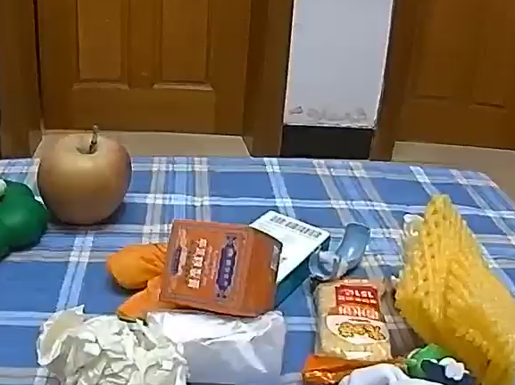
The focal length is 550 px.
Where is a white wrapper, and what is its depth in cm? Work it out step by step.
Position in the image: (234, 348)
Endpoints: (217, 317), (218, 384)
Size in pixels = sqrt((218 - 217)^2 + (384 - 317)^2) = 67 px
True size ≈ 3.4 cm
Distance = focal length * true size / size in pixels = 550 * 3.4 / 67 = 27.9 cm
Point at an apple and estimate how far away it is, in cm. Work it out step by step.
Position in the image: (84, 178)
Endpoints: (37, 183), (130, 175)
Size in pixels = sqrt((130 - 37)^2 + (183 - 175)^2) = 93 px
True size ≈ 6.8 cm
Distance = focal length * true size / size in pixels = 550 * 6.8 / 93 = 40.2 cm
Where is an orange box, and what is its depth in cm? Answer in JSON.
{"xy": [220, 270], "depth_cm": 27.4}
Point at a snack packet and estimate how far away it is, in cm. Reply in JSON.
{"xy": [352, 323], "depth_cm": 28.2}
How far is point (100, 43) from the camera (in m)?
1.907
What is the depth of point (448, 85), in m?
2.057
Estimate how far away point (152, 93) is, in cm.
200.5
